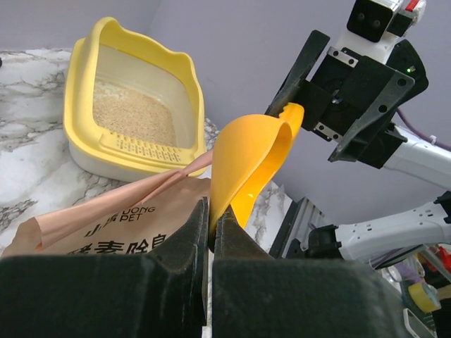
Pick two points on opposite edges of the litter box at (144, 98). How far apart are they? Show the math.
True span: about 27.5 cm
Edge pixels: (64, 101), (202, 96)
Span in the image = sqrt((202 - 64)^2 + (101 - 96)^2) = 138 px
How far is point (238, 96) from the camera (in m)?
0.854
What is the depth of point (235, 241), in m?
0.091
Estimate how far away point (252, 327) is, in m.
0.029
